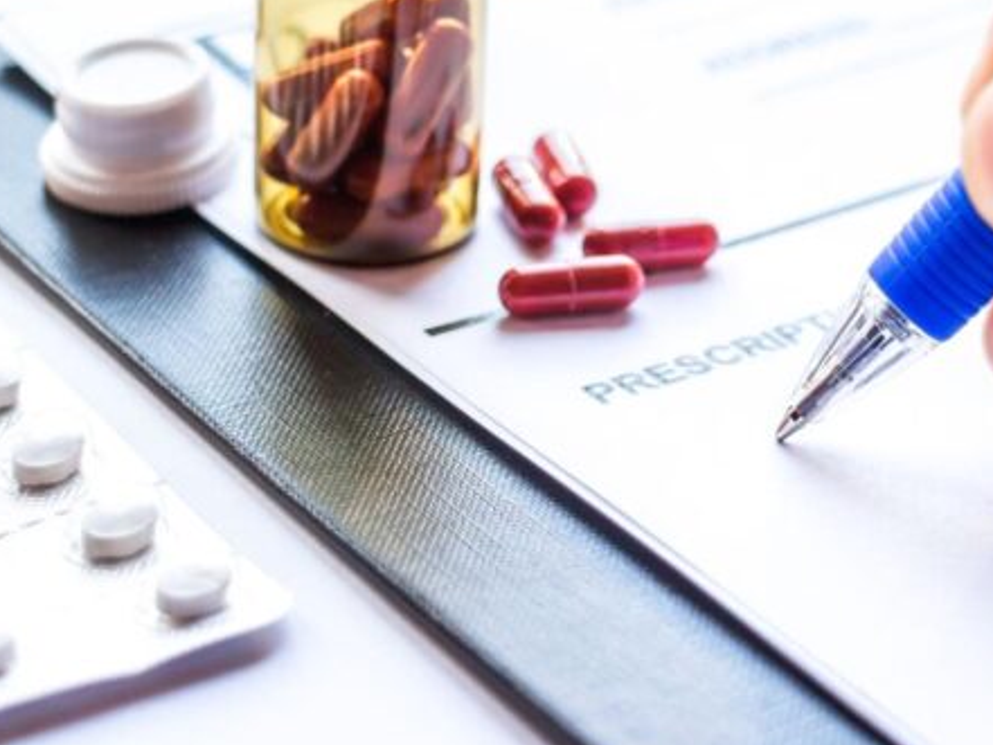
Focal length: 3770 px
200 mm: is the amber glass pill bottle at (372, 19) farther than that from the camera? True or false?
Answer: True
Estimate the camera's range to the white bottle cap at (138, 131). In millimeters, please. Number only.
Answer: 500
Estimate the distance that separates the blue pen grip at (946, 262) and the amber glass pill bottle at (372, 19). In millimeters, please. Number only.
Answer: 90
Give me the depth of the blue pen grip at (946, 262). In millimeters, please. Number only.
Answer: 442
